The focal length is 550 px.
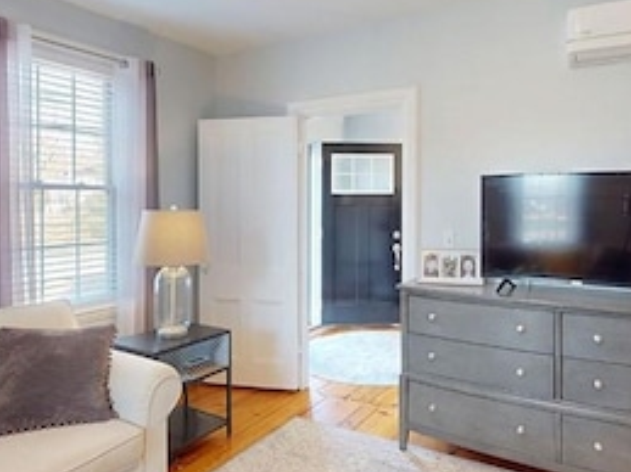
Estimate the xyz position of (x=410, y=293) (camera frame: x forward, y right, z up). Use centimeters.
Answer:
(285, 51, -29)

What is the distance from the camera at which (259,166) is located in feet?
12.6

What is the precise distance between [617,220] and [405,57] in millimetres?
1594

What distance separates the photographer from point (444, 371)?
2.76 m

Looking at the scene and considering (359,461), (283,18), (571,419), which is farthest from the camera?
(283,18)

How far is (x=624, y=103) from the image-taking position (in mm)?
2632

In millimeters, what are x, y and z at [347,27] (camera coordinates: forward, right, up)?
(3493, 223, 1373)

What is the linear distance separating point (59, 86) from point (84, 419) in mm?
1904

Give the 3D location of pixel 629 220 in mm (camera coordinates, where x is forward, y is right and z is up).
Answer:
(2406, 1442, 78)

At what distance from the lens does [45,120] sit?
309 cm

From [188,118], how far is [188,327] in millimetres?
1608

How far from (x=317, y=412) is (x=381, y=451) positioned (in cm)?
68

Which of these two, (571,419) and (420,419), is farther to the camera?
(420,419)

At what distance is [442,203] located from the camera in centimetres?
324

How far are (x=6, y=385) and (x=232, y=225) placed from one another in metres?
1.94

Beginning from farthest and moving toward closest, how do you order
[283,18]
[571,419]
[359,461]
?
[283,18] → [359,461] → [571,419]

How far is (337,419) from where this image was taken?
11.1ft

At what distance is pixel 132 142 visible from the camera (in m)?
3.48

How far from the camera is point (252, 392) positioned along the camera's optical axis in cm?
391

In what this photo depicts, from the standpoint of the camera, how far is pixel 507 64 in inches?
117

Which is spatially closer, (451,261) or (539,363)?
(539,363)

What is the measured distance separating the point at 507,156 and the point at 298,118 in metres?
1.47

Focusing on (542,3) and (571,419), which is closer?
(571,419)
